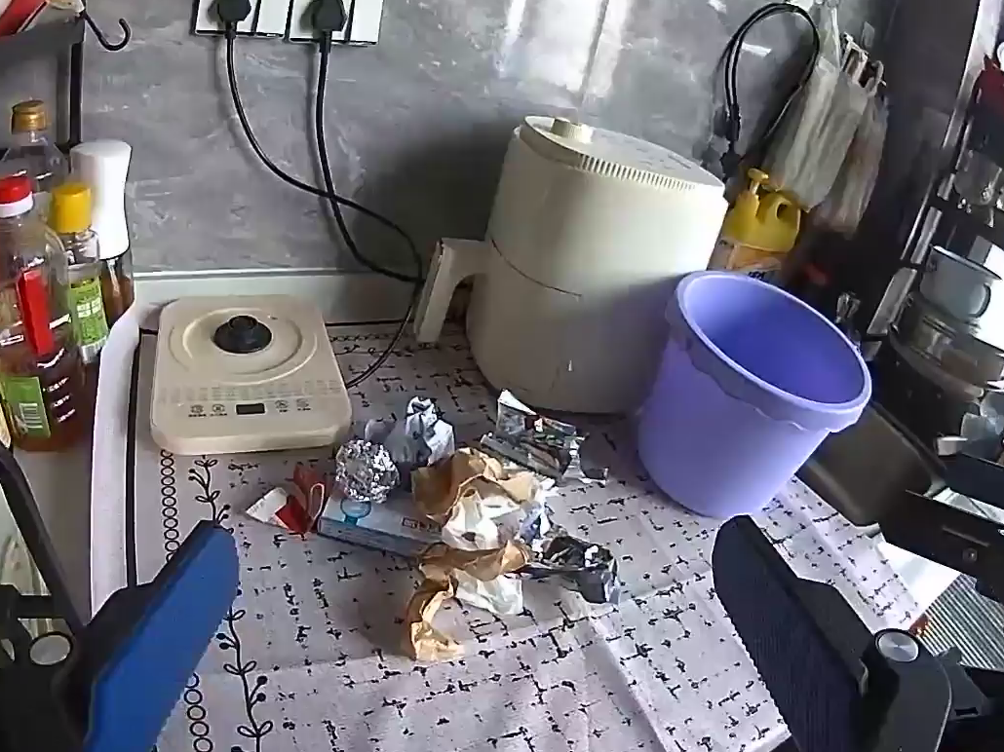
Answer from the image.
### If you cut the photo in half but wanted to keep the purple bucket seen at (741,433), which half would you keep, left or right?
right

### If a gripper carried one of them right in front of its camera, which would leave less of the scene visible, the silver foil wrapper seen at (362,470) or the purple bucket seen at (741,433)?
the purple bucket

### If a label said the purple bucket seen at (741,433) is longer than the silver foil wrapper, would the label be inaccurate?
no

